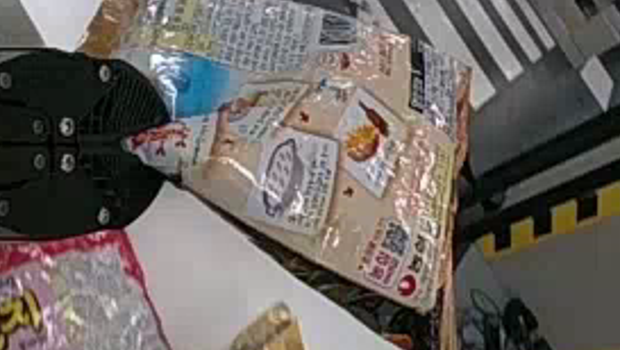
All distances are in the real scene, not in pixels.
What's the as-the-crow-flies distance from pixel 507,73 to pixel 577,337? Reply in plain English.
The direct distance between pixel 507,73 and pixel 577,337 works out to 86 in.
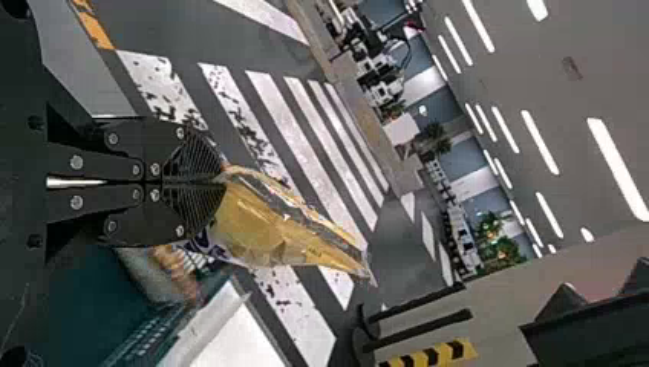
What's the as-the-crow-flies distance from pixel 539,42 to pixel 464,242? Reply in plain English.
The direct distance between pixel 539,42 and pixel 464,242 works out to 262 in.
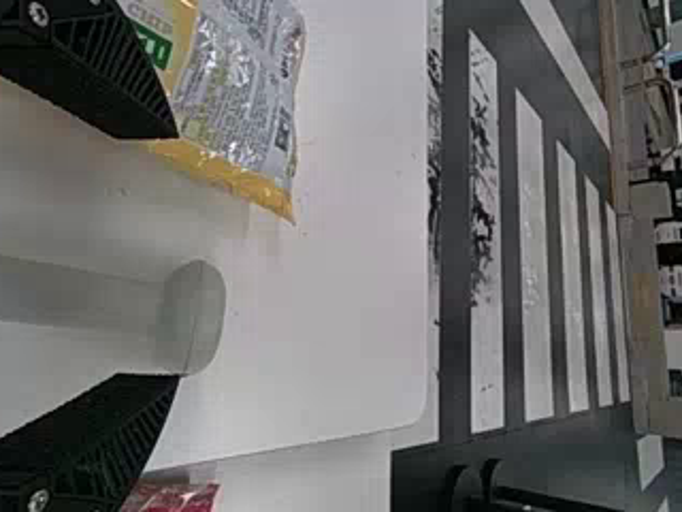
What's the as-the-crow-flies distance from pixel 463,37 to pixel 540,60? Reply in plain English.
The direct distance between pixel 463,37 and pixel 540,60 works out to 61 in.
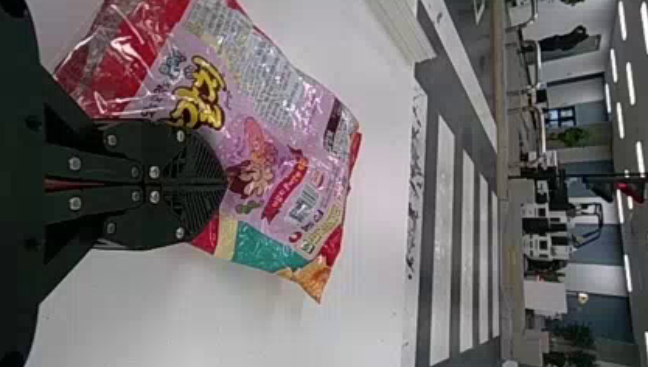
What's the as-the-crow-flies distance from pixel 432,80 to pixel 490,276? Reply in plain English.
The direct distance between pixel 432,80 and pixel 490,276 works out to 126 in.
